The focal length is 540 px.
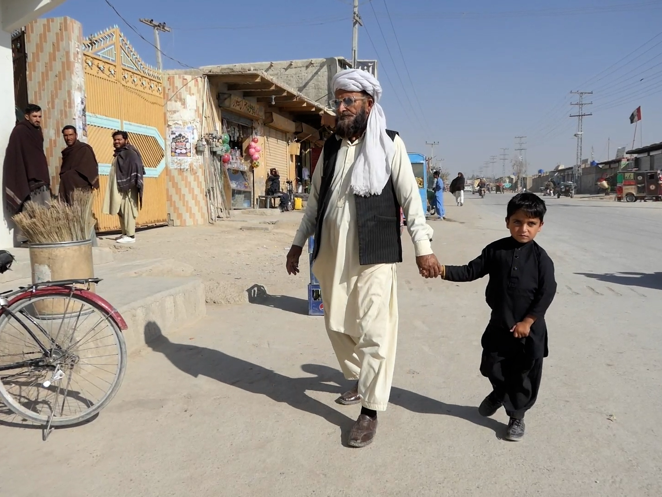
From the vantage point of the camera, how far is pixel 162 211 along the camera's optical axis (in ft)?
37.0

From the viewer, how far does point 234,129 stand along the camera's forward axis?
15.3 m

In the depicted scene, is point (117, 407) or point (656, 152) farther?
point (656, 152)

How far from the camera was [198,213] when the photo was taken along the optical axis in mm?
12005

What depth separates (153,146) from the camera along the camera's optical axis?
1100 cm

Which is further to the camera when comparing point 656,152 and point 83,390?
point 656,152

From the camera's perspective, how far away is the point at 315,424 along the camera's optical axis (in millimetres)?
2937

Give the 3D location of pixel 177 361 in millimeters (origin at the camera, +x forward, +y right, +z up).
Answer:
(3950, -1122, -826)

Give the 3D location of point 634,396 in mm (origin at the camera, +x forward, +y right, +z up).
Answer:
(3221, 1825, -889)

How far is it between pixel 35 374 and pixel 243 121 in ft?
43.9

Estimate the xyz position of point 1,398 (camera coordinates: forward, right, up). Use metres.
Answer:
(2.94, -1.79, -0.81)

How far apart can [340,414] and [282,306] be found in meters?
2.68

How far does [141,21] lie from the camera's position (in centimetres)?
2996

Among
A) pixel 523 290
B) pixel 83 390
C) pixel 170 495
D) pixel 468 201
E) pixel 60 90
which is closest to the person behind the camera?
pixel 170 495

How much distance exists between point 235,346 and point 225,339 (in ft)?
0.71

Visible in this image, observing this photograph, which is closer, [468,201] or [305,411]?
[305,411]

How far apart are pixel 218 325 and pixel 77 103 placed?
5.05 metres

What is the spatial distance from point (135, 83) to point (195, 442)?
9.15m

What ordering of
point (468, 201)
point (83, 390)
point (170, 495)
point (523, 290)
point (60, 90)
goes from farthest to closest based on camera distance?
point (468, 201), point (60, 90), point (83, 390), point (523, 290), point (170, 495)

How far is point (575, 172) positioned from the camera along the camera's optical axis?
60.1 meters

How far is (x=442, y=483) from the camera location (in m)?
2.33

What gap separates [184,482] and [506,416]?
177 centimetres

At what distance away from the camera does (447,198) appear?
140 ft
